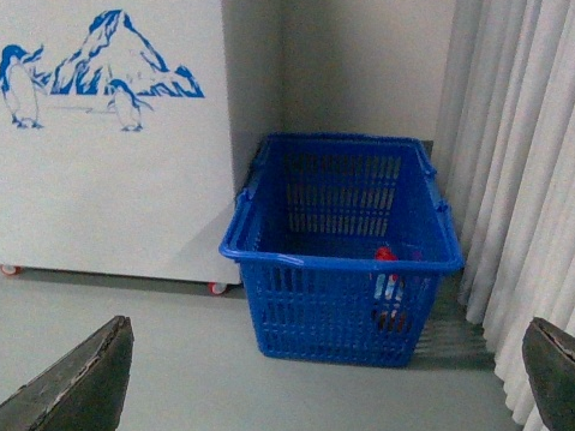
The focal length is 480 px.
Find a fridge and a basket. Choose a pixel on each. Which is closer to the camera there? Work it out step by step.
Fridge: pixel (96, 71), depth ≈ 70.4 cm
Basket: pixel (325, 198), depth ≈ 105.2 cm
Compare the depths: 70.4 < 105.2
Answer: fridge
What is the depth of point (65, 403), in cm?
7.5
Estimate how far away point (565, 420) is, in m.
0.087
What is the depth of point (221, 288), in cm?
92.8
